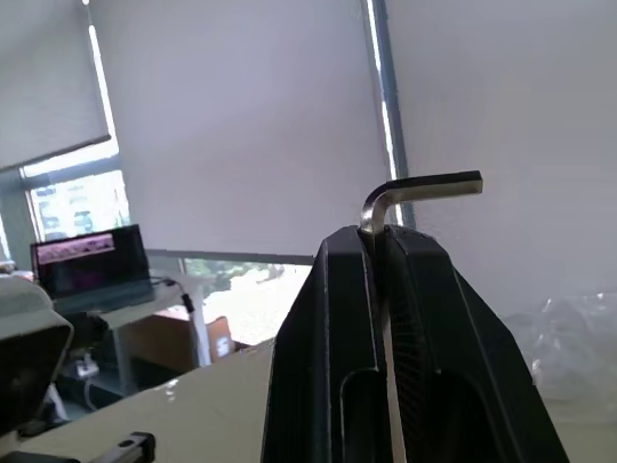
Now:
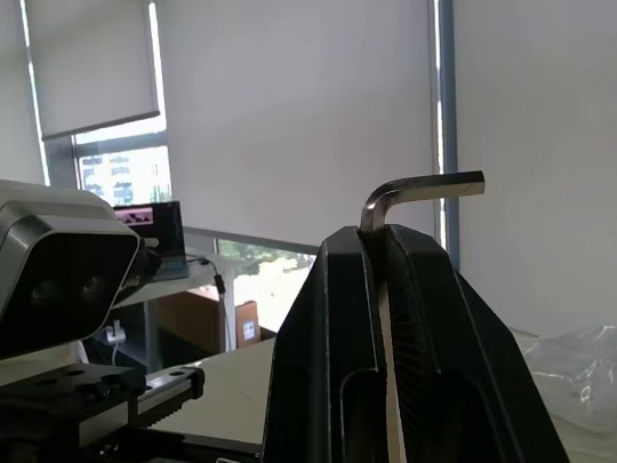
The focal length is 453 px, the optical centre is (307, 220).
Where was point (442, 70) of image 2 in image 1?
[383, 69]
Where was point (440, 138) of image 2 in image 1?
[386, 137]
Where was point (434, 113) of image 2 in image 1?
[380, 114]
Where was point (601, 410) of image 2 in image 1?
[552, 379]
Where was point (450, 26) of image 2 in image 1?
[384, 29]
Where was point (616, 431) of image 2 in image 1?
[567, 396]
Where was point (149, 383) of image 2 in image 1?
moved
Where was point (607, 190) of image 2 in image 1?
[543, 172]
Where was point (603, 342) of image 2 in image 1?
[550, 315]
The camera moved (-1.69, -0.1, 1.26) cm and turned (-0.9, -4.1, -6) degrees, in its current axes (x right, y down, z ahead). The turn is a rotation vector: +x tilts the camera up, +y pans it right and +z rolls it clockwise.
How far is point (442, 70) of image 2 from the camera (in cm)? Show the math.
Same point in image 1: (383, 69)
Lens distortion: small
With the camera's turn undone = (383, 69) rotated by (0.9, 4.1, 6) degrees = (433, 69)
Parallax in x = 433 − 442 = -9 px, too small to triangulate
Estimated depth ≈ 83.9 cm
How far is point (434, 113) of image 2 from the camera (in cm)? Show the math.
Same point in image 1: (380, 114)
Lens distortion: small
With the camera's turn undone = (380, 114) rotated by (0.9, 4.1, 6) degrees = (425, 115)
Parallax in x = 425 − 434 = -9 px, too small to triangulate
Estimated depth ≈ 89.5 cm
